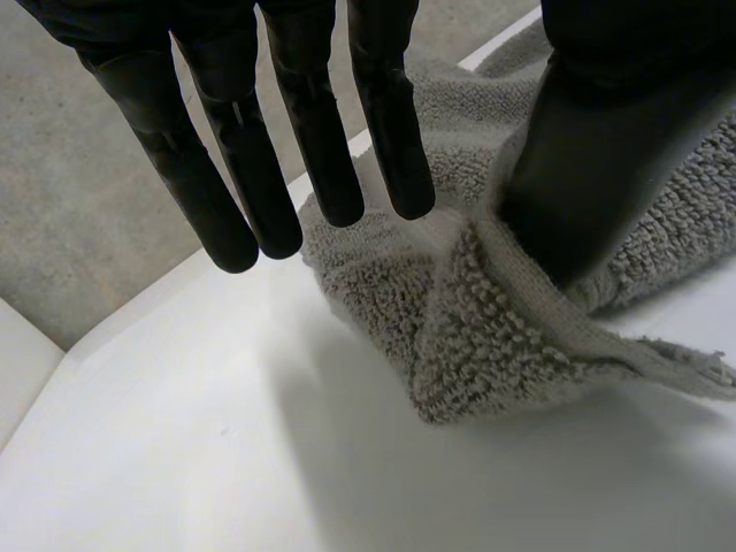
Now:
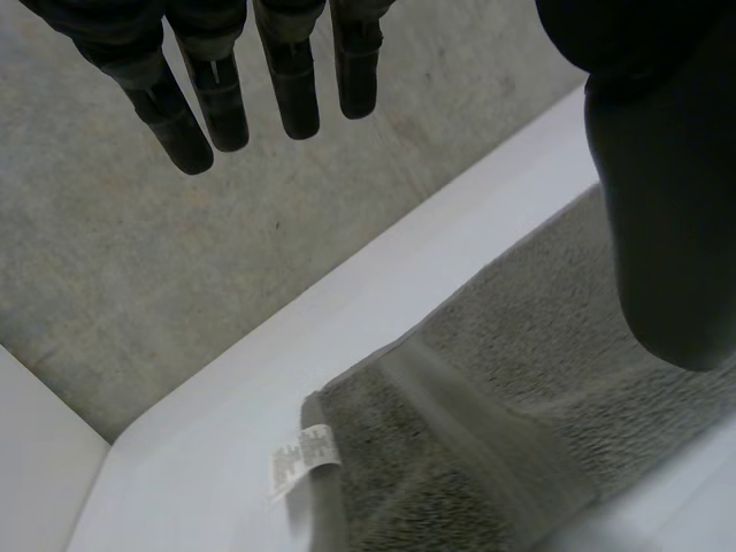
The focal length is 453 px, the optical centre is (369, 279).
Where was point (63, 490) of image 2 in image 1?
[7, 389]
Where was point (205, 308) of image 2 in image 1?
[165, 209]
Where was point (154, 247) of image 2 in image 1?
[104, 136]
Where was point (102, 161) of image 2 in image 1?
[33, 27]
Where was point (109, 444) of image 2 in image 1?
[64, 351]
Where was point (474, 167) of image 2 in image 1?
[462, 60]
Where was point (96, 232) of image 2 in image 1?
[33, 115]
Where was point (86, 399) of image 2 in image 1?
[38, 305]
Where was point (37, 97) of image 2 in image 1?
out of view
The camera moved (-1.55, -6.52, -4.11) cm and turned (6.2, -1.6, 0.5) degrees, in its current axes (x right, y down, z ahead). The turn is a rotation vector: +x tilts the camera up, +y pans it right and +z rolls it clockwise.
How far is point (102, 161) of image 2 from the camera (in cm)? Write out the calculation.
Same point in image 1: (33, 27)
Lens distortion: small
With the camera's turn undone = (33, 27) rotated by (-6.2, 1.6, -0.5) degrees = (67, 94)
Parallax in y = 94 - 161 = -67 px
Pixels from centre = 94 - 279 = -185 px
Depth = (focal length * move down - pixels from centre * move ahead) / parallax = (453 * (-6.52) - (-185) * (-4.11)) / (-67) = (-2953.56 - 760.35) / (-67) = -3713.91 / (-67) = 55.4 cm
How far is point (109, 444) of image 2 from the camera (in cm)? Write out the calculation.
Same point in image 1: (64, 351)
Lens distortion: small
With the camera's turn undone = (64, 351) rotated by (-6.2, 1.6, -0.5) degrees = (76, 403)
Parallax in y = 403 - 444 = -41 px
Pixels from centre = 403 - 279 = 124 px
Depth = (focal length * move down - pixels from centre * move ahead) / parallax = (453 * (-6.52) - 124 * (-4.11)) / (-41) = (-2953.56 - (-509.64)) / (-41) = -2443.92 / (-41) = 59.6 cm
